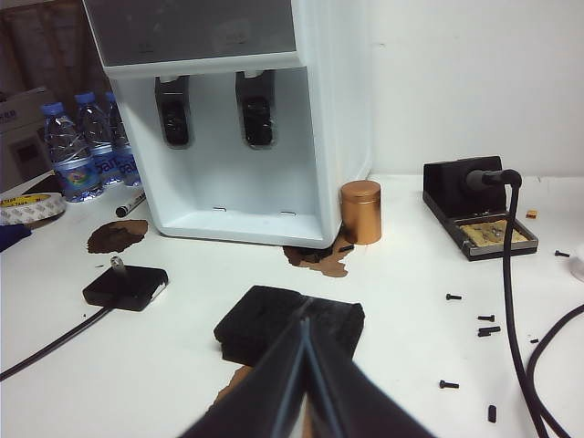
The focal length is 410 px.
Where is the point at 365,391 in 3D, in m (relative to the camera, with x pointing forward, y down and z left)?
(0.067, 0.028, -0.011)

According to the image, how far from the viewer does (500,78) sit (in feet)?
1.81

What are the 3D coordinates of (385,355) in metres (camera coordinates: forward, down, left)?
(0.338, 0.112, -0.072)

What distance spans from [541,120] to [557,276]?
260 millimetres

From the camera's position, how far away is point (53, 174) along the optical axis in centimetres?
81.2

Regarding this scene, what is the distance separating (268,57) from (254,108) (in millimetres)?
60

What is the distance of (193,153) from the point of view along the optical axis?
53.3 centimetres

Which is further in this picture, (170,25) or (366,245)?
(366,245)

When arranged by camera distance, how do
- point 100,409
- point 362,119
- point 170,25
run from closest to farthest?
point 100,409
point 170,25
point 362,119

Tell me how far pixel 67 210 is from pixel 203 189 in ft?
0.93

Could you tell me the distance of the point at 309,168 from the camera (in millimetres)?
454

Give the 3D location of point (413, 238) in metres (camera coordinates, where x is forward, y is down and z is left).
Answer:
(0.484, 0.024, -0.136)

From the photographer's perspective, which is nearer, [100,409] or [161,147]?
[100,409]

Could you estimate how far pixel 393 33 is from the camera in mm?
565

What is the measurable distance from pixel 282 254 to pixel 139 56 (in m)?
0.26

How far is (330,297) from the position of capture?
1.340 ft

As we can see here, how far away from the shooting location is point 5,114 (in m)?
1.57

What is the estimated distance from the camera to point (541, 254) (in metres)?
0.43

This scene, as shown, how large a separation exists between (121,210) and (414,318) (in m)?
0.47

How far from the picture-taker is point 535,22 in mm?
514

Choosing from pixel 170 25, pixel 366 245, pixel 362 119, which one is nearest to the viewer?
pixel 170 25

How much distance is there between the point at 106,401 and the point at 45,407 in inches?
1.97
